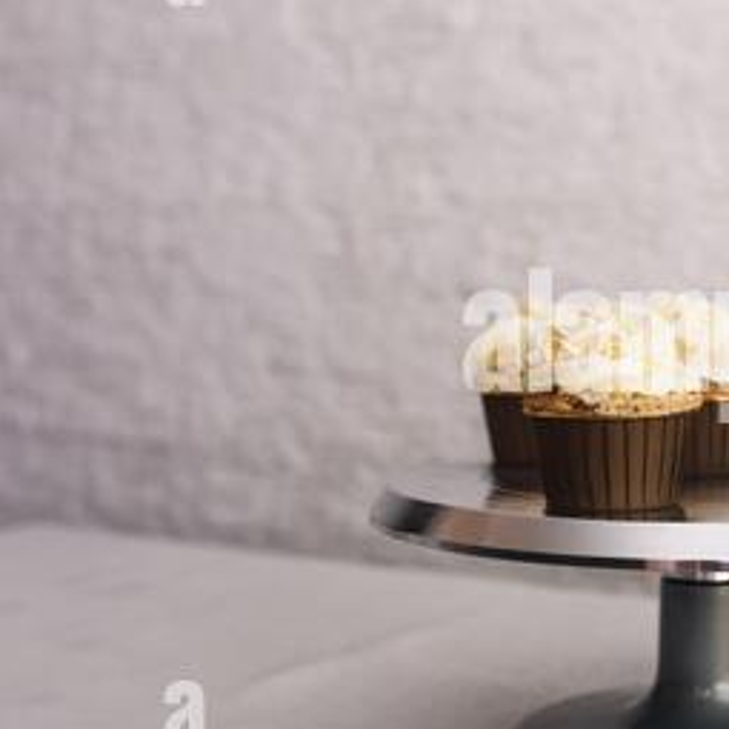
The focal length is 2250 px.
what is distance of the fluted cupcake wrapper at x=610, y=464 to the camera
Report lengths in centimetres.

90.0 cm

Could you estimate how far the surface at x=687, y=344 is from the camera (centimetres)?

96.2 cm

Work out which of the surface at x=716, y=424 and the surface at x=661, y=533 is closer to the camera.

the surface at x=661, y=533

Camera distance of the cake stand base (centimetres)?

97.4 cm

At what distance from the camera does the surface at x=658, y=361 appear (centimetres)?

92.4 cm

